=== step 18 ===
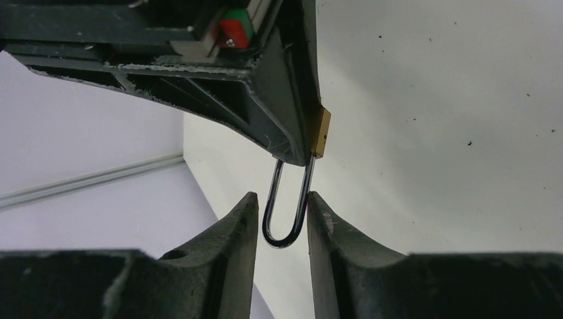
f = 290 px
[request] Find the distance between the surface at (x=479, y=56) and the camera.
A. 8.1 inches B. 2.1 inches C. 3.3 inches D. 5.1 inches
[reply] A
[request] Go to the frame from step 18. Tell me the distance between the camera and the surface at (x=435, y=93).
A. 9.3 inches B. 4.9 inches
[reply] A
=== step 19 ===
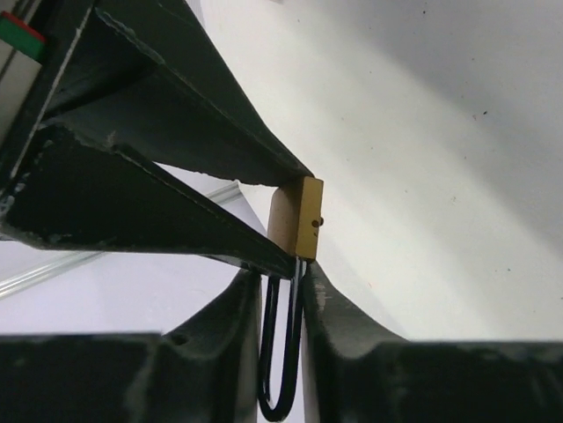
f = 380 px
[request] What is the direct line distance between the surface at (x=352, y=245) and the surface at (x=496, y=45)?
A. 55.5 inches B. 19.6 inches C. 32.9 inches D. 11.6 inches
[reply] D
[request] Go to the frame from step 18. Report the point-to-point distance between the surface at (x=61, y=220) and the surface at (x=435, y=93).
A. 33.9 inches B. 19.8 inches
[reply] A
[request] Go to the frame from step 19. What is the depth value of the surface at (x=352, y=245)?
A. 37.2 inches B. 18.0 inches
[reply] B
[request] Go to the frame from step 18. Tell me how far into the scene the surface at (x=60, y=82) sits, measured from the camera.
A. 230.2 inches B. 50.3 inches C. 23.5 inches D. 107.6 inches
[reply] C
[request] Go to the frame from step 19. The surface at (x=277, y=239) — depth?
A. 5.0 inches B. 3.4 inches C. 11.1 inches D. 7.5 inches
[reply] A
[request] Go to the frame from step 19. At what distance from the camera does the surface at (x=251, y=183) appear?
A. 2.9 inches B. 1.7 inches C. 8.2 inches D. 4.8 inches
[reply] D
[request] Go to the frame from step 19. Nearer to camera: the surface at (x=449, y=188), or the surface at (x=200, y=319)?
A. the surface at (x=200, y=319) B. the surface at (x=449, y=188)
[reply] A
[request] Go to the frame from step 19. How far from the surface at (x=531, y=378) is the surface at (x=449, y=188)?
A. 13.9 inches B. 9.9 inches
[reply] B
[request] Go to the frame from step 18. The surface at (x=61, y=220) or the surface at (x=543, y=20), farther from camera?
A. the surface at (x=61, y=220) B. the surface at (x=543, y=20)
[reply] A
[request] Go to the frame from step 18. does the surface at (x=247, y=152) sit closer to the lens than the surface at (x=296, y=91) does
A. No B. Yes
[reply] A
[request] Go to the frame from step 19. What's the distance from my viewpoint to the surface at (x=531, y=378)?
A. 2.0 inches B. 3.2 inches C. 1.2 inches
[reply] C
